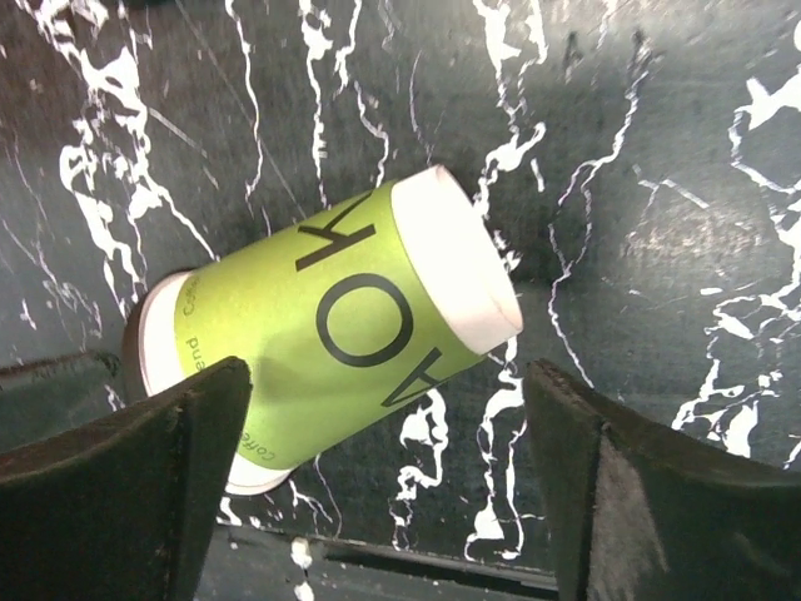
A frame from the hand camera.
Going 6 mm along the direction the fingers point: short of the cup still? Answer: Yes.
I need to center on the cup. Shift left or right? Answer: Left.
